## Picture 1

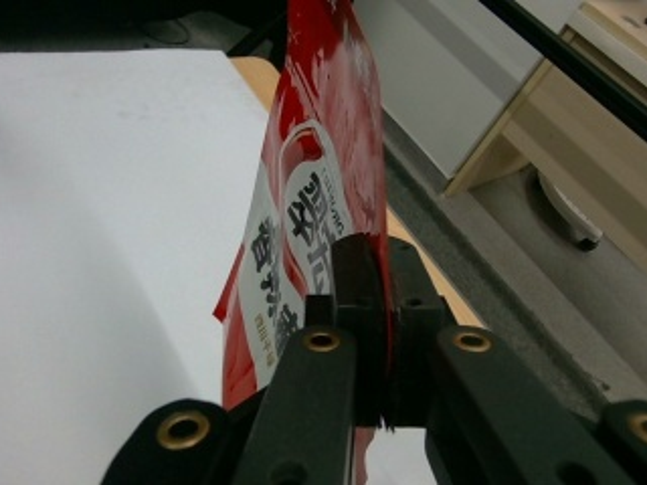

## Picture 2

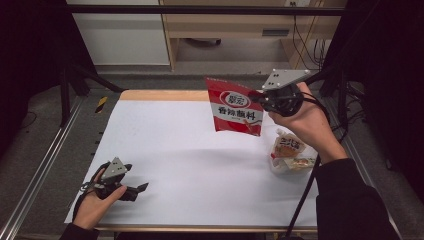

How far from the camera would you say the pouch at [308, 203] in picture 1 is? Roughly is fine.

147mm

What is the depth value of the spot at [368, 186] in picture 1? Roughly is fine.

94mm

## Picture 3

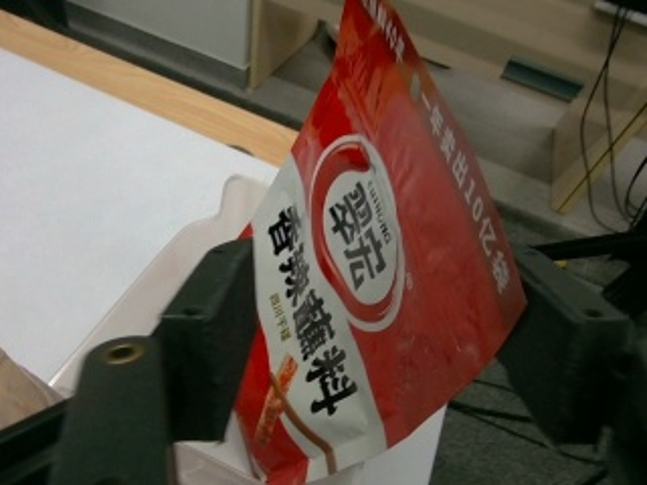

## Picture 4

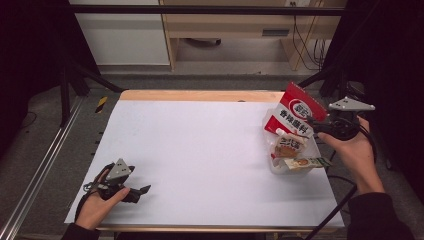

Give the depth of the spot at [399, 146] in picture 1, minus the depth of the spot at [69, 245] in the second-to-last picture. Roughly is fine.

1418mm

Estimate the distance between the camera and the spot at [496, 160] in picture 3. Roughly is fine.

1586mm

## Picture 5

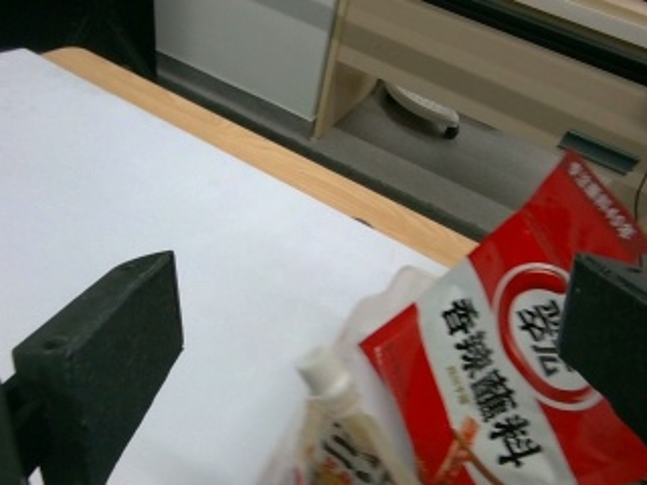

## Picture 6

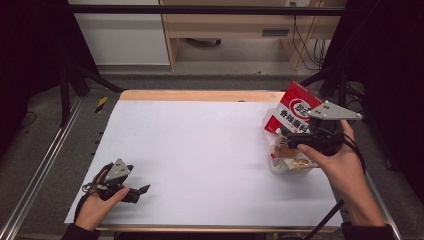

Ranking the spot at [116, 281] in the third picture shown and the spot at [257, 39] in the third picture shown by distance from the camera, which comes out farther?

the spot at [257, 39] in the third picture shown

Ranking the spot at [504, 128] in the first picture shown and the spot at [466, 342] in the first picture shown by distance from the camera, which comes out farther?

the spot at [504, 128] in the first picture shown

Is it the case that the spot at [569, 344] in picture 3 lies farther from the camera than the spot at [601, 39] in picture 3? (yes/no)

no

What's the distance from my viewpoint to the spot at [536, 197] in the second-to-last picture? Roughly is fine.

261mm

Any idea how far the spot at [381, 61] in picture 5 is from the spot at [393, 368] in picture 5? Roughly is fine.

1325mm

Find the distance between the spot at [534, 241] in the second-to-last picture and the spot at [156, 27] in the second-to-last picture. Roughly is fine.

1905mm

